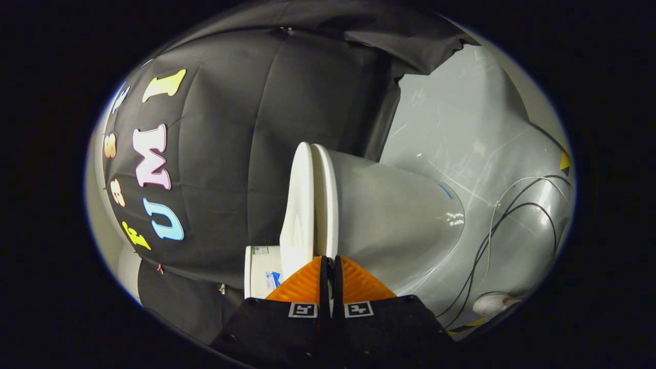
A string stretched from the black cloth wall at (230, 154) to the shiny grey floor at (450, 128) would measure 0.841 m.
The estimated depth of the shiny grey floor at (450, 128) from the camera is 0.415 m.
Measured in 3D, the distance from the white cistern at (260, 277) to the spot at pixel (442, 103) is 0.942 m.
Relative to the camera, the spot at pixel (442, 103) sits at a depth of 0.427 m.
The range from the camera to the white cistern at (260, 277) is 0.456 m.
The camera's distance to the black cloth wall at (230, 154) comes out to 0.601 m.
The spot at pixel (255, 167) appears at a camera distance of 0.666 m.
